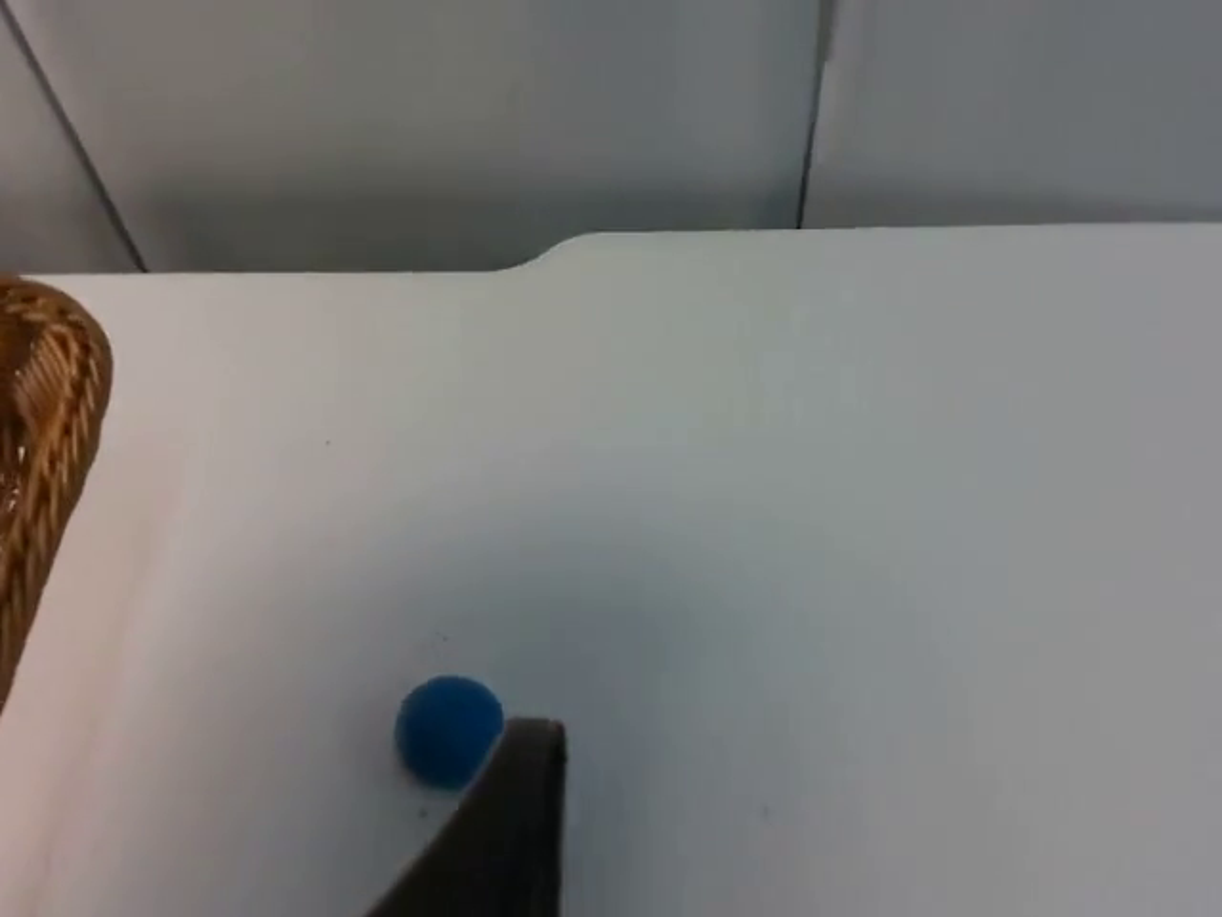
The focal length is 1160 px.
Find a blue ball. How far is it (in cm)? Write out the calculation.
Location: (451, 721)
Edge pixels: (416, 776), (473, 681)
Apparent span = sqrt((473 - 416)^2 + (776 - 681)^2) = 111 px
Actual span ≈ 4.3 cm
Depth = focal length * actual span / apparent span = 1160 * 4.3 / 111 = 44.9 cm
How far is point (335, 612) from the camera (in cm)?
53.5
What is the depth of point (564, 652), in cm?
51.9
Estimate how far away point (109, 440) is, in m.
0.599
